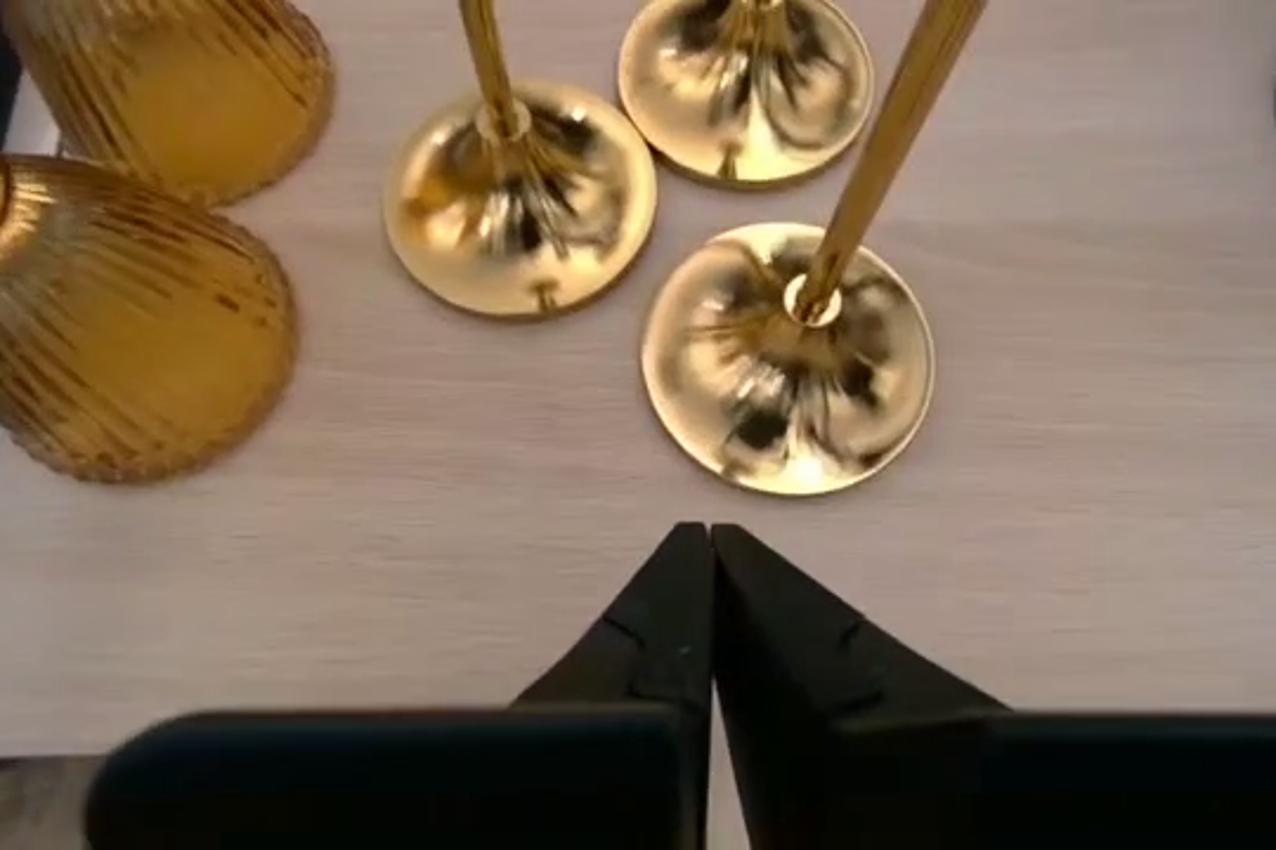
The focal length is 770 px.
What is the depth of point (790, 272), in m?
0.178
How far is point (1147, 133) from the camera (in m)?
0.202
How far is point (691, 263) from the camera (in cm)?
18.2
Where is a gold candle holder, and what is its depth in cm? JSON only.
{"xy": [743, 69], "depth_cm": 18.9}
